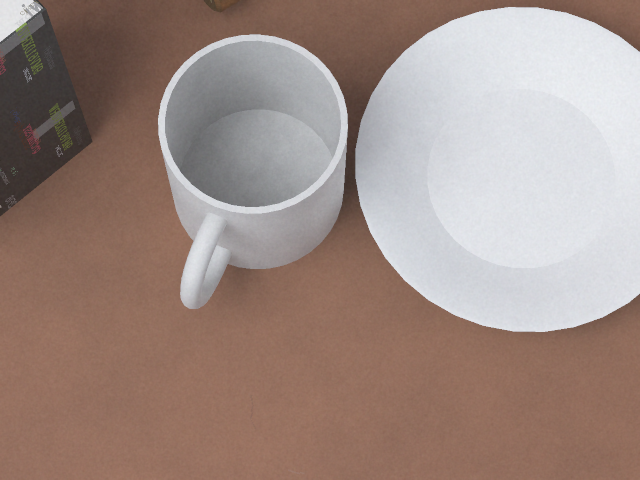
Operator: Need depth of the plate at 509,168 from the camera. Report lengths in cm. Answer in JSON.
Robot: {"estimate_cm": 88.9}
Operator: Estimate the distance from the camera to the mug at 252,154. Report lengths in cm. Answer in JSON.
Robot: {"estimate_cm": 89.0}
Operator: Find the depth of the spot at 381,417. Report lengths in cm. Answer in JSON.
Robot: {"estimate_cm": 85.9}
